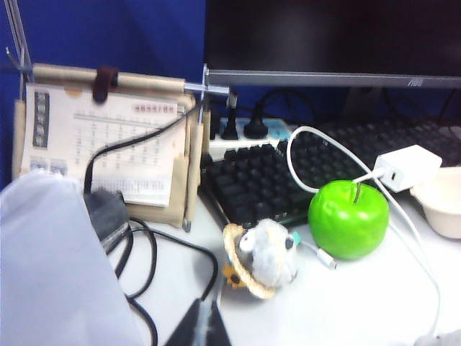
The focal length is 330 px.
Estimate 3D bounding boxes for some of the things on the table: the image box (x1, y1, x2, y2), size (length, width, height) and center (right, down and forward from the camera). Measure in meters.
1. small plush toy: [224, 219, 299, 298]; [0.062, 0.060, 0.064]; [0.025, 0.081, 0.299] m

